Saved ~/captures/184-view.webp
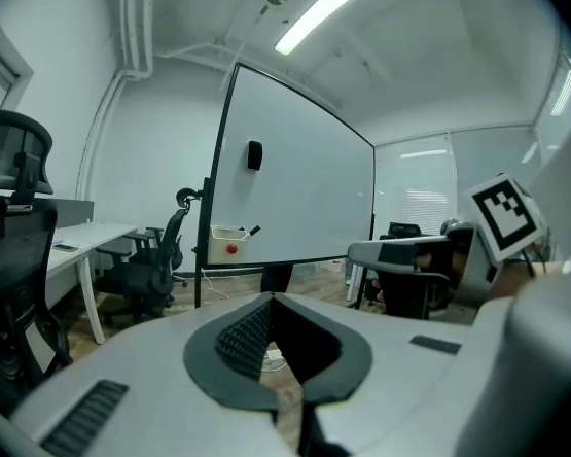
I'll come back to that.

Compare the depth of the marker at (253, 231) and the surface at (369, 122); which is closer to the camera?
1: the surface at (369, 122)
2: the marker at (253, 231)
2: the marker at (253, 231)

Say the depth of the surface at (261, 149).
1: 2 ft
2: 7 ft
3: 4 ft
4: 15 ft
1: 2 ft

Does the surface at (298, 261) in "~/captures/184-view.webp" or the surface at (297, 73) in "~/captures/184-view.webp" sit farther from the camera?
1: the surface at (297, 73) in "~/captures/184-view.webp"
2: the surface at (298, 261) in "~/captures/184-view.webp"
1: the surface at (297, 73) in "~/captures/184-view.webp"

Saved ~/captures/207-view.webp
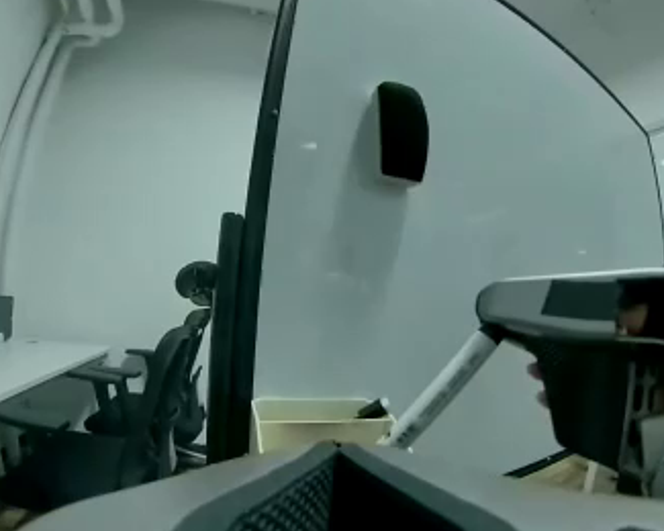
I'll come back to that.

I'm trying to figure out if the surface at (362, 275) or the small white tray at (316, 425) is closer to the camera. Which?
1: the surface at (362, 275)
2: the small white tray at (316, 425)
2: the small white tray at (316, 425)

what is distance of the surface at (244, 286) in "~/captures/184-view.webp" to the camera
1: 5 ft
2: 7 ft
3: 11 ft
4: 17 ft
2: 7 ft

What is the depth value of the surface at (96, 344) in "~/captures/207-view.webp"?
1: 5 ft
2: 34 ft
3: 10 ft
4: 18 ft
1: 5 ft

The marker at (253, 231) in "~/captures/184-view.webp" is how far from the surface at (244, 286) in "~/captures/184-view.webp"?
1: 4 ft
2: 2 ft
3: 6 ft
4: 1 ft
3: 6 ft

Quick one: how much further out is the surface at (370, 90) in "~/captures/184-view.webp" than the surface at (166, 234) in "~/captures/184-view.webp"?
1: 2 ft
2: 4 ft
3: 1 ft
2: 4 ft

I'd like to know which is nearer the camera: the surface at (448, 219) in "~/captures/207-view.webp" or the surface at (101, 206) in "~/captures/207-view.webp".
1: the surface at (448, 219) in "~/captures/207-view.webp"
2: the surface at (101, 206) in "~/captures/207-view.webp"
1: the surface at (448, 219) in "~/captures/207-view.webp"

